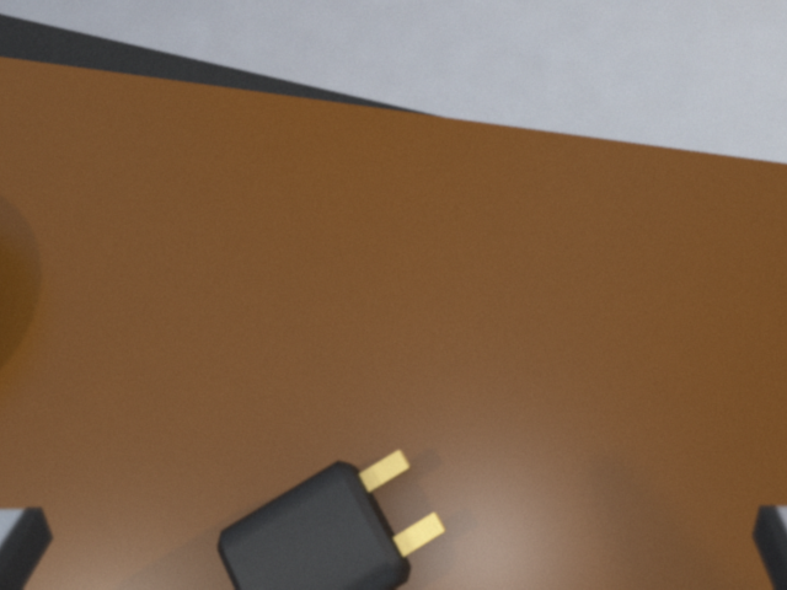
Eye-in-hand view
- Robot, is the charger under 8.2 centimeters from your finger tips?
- nope
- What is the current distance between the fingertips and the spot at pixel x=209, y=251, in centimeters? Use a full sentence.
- The separation between the fingertips and the spot at pixel x=209, y=251 measures 19.6 centimeters.
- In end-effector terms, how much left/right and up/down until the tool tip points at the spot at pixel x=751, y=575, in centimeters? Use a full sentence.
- Centering the claw on the spot at pixel x=751, y=575 means moving it 9.7 centimeters right and 10.6 centimeters down.
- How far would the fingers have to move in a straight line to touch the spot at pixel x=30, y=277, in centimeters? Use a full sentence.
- The gap from the gripper tips to the spot at pixel x=30, y=277 is around 23.3 centimeters.
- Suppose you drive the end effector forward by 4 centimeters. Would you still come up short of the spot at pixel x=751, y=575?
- yep
